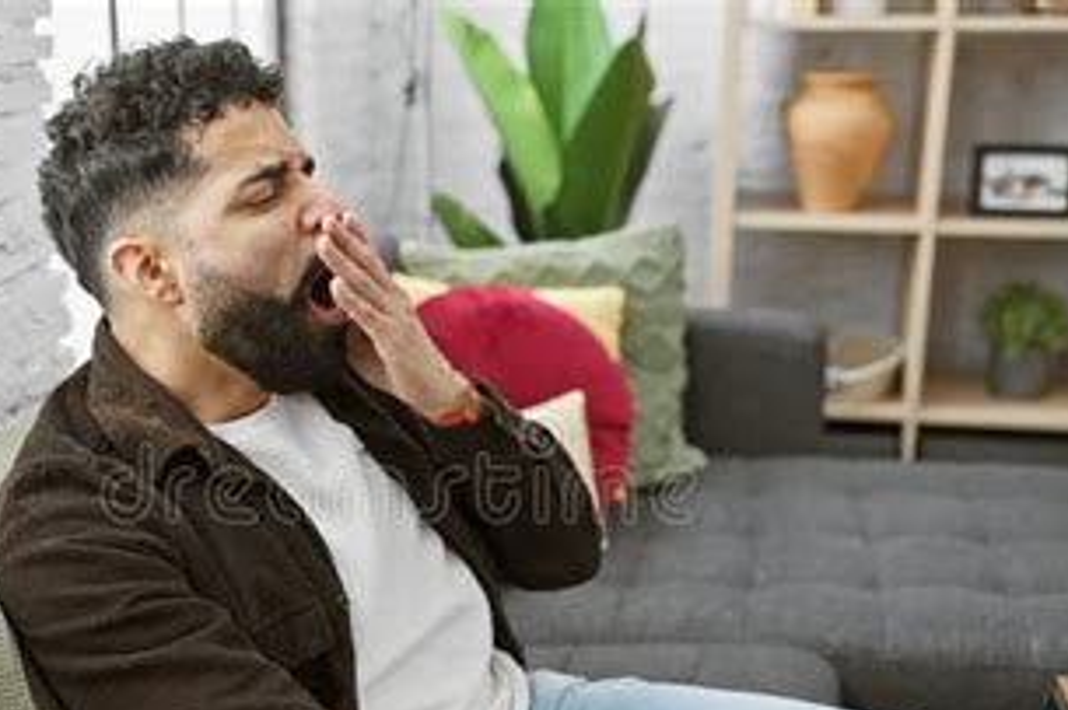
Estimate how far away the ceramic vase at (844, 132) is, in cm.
319.9
